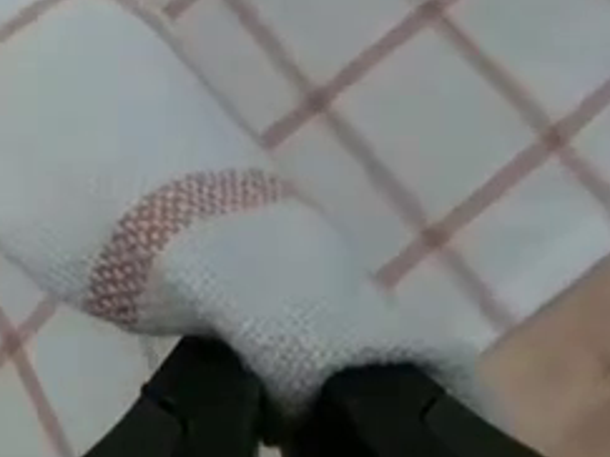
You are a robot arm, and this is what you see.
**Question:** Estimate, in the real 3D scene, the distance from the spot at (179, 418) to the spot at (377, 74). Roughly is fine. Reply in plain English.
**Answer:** The distance is about 0.25 m.

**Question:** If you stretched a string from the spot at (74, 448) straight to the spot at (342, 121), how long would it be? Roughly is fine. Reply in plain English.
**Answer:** Somewhere around 0.15 m.

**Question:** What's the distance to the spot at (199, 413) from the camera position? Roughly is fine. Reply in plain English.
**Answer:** Somewhere near 0.07 m.

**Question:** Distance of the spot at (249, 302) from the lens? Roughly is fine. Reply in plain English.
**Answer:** The depth is 0.10 m.

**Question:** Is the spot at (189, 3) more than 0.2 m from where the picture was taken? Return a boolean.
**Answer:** true

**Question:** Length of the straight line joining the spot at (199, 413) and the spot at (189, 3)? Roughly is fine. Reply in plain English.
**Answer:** My estimate is 0.26 m.

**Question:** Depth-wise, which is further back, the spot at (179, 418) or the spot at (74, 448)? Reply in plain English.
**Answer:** The spot at (74, 448) is further.

